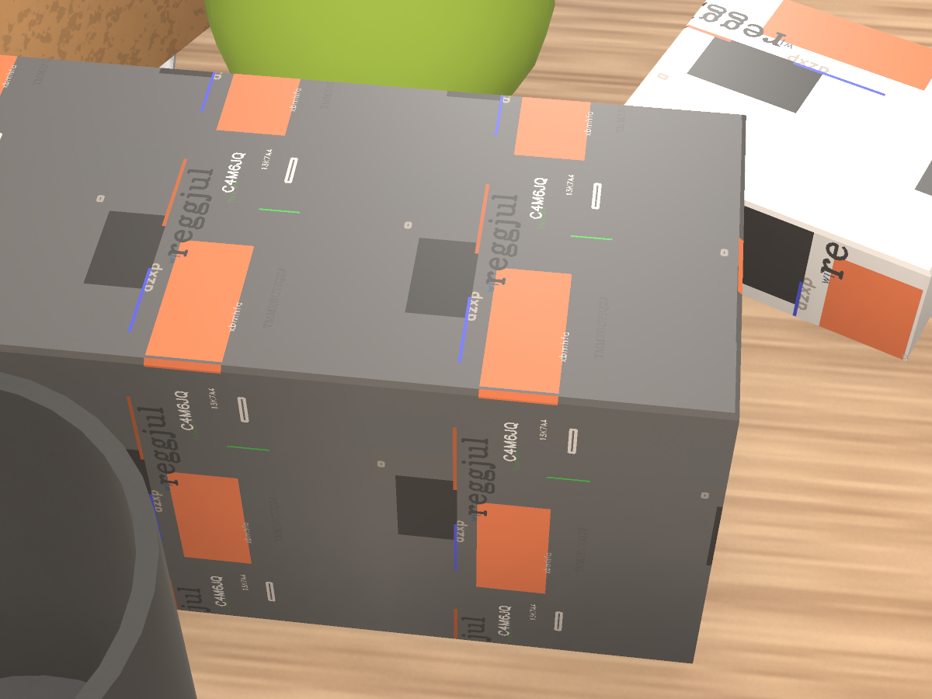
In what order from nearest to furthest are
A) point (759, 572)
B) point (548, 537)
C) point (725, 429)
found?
point (725, 429) < point (548, 537) < point (759, 572)

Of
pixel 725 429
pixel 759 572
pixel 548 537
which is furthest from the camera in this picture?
pixel 759 572

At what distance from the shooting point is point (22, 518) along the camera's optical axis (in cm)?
27.6

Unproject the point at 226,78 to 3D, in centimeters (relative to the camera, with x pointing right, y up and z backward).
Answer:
(-4.3, 4.9, -31.6)

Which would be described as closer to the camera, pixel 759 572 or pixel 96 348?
pixel 96 348

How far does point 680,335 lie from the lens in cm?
27.6

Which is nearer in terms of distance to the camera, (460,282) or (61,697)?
(460,282)

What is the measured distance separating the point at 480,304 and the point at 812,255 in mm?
109

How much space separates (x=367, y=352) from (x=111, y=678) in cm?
7.4

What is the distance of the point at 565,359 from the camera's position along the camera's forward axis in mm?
272

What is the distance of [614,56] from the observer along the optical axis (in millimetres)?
436

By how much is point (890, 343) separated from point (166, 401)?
16.4 centimetres

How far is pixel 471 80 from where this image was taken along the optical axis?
14.78 inches

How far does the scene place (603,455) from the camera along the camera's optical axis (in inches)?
10.85

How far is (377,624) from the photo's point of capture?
322 mm

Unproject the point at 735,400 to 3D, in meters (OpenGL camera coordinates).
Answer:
(0.041, -0.008, -0.267)

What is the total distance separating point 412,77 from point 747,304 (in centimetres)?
8.8

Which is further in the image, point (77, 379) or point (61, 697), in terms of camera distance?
point (61, 697)

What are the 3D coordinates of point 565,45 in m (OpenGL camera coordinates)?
(0.025, 0.076, -0.439)

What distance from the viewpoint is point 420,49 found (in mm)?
365

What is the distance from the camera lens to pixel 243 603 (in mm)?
322

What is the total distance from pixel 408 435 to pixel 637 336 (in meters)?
0.04

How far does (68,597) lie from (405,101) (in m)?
0.10
